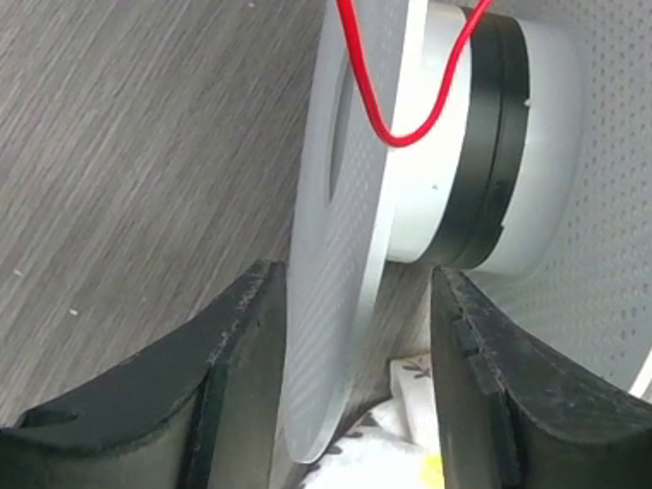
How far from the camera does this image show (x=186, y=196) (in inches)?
12.53

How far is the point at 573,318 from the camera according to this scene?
7.38 inches

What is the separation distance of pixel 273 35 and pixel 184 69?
0.04m

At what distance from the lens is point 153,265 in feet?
1.03

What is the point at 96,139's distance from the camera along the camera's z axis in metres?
0.32

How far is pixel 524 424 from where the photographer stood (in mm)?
70

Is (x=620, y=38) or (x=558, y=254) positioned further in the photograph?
(x=558, y=254)

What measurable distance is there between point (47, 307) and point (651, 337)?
0.24 m

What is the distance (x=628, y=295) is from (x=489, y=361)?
0.09 m

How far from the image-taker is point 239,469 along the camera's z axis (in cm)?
9.9

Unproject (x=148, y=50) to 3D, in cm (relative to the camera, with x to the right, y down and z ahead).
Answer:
(-7.7, -8.5, 32.2)

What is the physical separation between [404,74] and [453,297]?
0.140ft

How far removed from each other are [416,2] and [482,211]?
8.3cm

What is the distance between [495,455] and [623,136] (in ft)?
0.41

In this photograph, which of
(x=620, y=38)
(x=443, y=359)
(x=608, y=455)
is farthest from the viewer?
(x=620, y=38)

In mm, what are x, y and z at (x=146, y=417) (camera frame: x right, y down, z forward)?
(-17, 16, 74)

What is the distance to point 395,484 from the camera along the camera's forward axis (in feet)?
0.95

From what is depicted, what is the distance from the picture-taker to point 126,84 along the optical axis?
0.32m

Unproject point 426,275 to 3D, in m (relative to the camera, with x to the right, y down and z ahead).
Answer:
(0.045, 0.013, 0.329)

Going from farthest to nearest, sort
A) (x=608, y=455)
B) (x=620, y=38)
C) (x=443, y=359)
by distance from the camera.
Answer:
(x=620, y=38), (x=443, y=359), (x=608, y=455)

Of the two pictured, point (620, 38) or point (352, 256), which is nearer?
point (352, 256)

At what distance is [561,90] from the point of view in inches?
7.66

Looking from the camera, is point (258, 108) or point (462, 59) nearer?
point (462, 59)
